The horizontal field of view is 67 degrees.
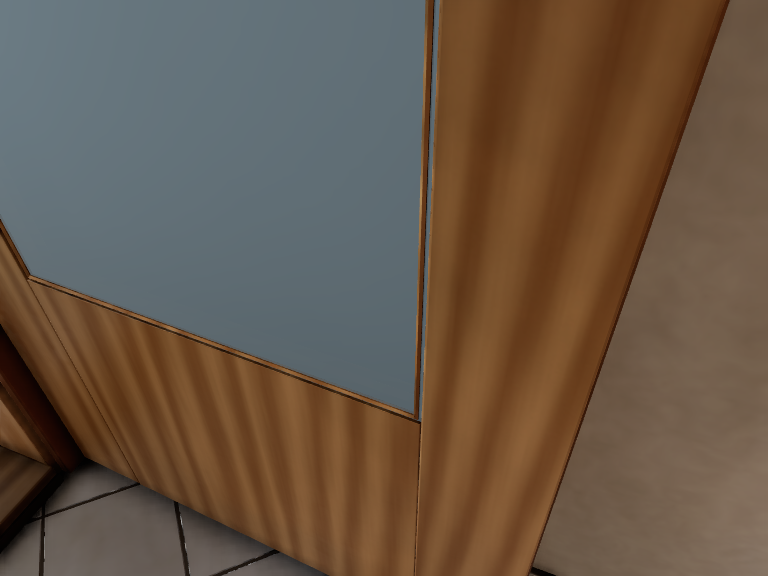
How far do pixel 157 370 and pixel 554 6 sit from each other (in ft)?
1.894

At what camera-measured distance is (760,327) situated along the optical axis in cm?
44.3

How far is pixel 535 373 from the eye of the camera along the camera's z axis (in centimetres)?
41.6

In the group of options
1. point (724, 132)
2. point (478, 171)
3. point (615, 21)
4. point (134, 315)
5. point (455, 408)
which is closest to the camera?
point (615, 21)

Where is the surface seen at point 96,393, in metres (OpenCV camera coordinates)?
(-0.395, 0.145, 0.802)

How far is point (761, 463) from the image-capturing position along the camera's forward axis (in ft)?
1.735

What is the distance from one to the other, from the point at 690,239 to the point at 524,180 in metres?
0.172

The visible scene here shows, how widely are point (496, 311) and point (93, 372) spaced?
591 millimetres

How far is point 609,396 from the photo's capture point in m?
0.547

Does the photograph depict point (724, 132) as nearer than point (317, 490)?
Yes

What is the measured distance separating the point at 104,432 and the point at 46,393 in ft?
0.352

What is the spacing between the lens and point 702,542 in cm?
63.2

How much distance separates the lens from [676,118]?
0.894 ft

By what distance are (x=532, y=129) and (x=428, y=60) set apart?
66 millimetres

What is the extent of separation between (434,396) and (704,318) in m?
0.221

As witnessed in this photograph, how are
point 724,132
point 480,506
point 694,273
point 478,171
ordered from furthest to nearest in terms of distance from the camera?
point 480,506
point 694,273
point 724,132
point 478,171

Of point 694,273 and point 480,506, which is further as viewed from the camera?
point 480,506

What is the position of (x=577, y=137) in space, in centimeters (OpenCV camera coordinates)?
(9.9, -7.7, 29.8)

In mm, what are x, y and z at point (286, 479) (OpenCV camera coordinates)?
(-119, 233, 710)

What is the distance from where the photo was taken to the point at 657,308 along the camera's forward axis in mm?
467

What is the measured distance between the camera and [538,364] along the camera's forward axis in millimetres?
409

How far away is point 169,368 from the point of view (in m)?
0.659

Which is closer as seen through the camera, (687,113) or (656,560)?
(687,113)
